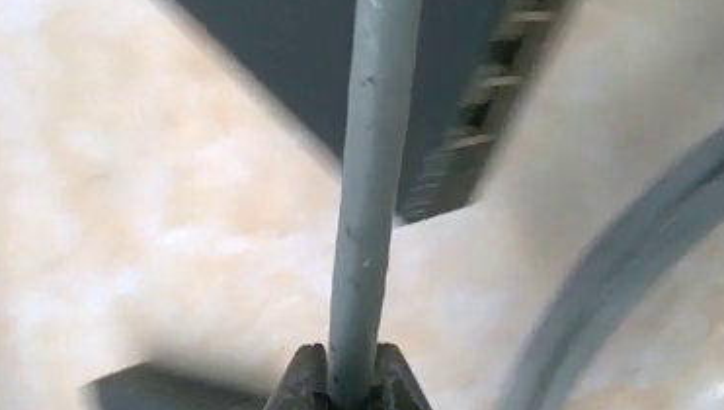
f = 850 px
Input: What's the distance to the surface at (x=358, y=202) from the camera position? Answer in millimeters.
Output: about 100 mm
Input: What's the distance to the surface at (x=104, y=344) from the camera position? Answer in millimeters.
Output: about 354 mm
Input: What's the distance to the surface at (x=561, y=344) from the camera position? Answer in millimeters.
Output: about 187 mm
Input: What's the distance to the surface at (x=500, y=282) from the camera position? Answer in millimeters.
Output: about 197 mm
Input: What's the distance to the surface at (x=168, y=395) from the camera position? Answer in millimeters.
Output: about 285 mm
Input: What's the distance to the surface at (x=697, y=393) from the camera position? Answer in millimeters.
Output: about 166 mm
